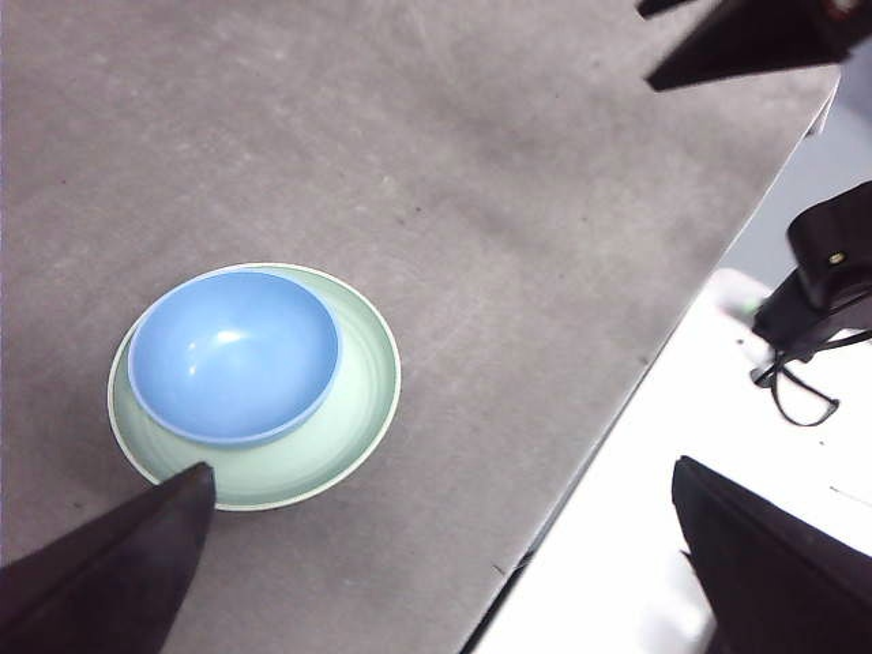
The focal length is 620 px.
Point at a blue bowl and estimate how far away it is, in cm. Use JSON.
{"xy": [235, 360], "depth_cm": 46.7}
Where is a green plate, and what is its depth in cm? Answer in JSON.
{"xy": [286, 470], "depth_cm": 42.9}
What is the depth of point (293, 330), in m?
0.47
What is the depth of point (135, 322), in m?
0.47
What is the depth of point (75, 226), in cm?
52.4
